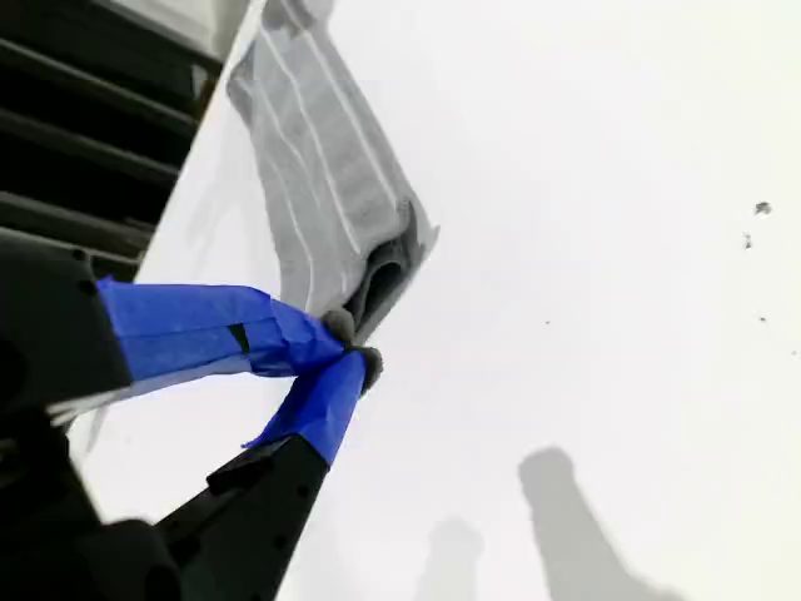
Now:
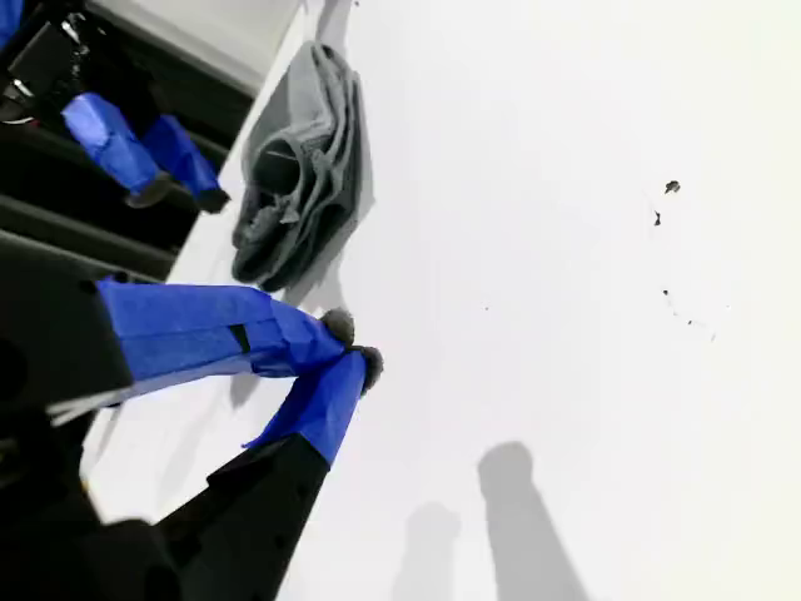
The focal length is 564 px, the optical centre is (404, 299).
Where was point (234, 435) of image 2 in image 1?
hidden
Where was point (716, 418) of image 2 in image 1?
out of view
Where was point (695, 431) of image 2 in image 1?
out of view
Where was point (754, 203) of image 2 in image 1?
out of view
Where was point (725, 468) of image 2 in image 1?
out of view
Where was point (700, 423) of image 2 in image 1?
out of view
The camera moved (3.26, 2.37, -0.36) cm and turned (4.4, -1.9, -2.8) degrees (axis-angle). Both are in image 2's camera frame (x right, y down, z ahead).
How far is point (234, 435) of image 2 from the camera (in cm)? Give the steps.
In image 1: hidden, so can't triangulate
Depth by eye ≈ 35.0 cm
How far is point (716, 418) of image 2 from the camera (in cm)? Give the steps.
In image 1: out of view, so can't triangulate
Depth by eye ≈ 11.8 cm
